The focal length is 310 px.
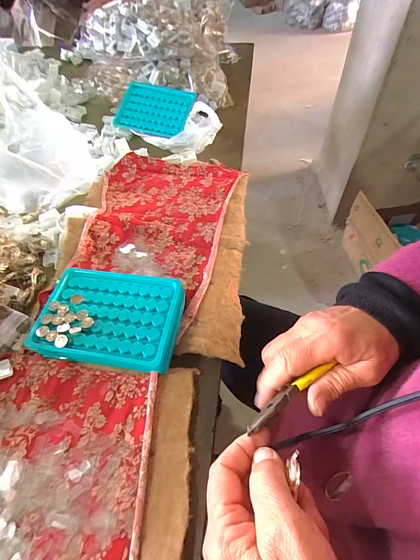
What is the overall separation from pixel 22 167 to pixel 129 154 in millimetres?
163

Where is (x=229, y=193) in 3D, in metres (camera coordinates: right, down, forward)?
(0.028, -0.124, 0.447)

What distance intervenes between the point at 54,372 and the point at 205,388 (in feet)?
0.490

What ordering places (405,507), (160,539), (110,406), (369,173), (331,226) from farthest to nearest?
(331,226) → (369,173) → (110,406) → (160,539) → (405,507)

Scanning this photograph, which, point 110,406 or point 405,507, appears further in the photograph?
point 110,406

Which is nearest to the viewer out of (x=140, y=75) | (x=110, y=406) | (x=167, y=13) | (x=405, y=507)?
(x=405, y=507)

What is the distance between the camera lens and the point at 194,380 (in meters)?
0.299

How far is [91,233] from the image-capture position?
1.310 ft

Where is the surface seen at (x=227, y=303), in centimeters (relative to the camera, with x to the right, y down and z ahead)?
(2.0, 2.6, 34.6)

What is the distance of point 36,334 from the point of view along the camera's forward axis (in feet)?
0.971

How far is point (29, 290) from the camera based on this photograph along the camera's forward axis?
36.5 centimetres

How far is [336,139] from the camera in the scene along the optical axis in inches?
47.04

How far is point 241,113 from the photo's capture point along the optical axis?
24.64 inches

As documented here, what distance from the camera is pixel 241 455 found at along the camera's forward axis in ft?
0.753

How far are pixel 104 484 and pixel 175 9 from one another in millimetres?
697

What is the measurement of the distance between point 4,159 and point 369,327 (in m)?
0.441

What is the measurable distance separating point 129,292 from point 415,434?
27.2 cm

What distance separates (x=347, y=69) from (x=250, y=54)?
1.570ft

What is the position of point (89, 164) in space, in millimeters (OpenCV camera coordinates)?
(-184, -176, 477)

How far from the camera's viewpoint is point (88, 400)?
29.1 centimetres

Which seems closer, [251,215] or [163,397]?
[163,397]

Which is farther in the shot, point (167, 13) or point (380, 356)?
point (167, 13)

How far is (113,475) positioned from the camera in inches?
9.94
